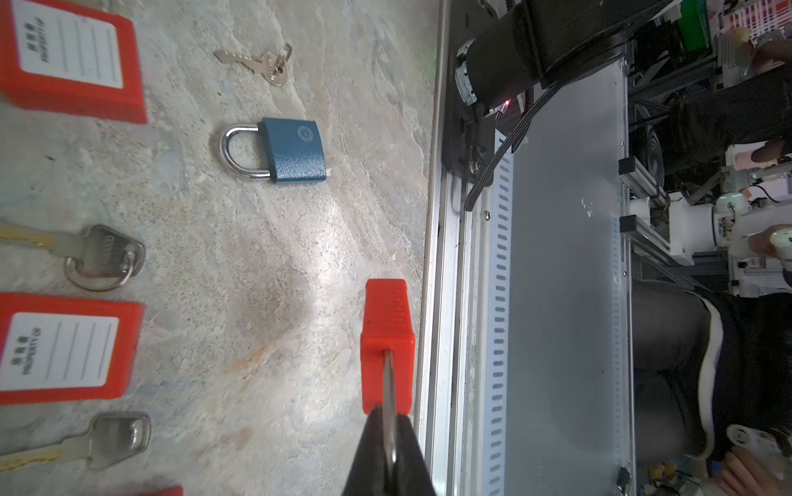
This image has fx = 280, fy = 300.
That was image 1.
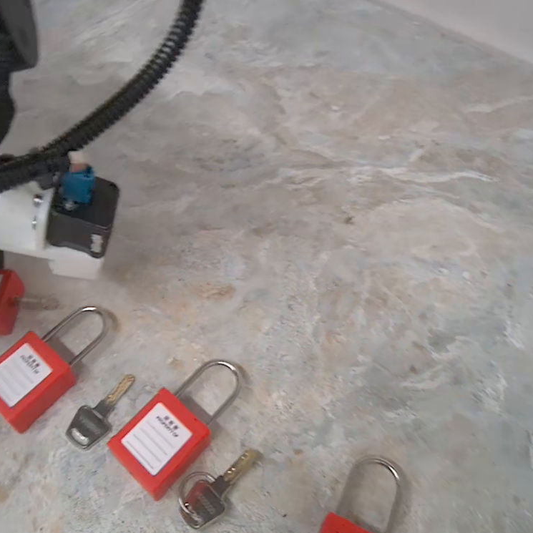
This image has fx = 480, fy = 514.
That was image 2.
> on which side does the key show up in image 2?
Left.
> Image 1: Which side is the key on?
Left.
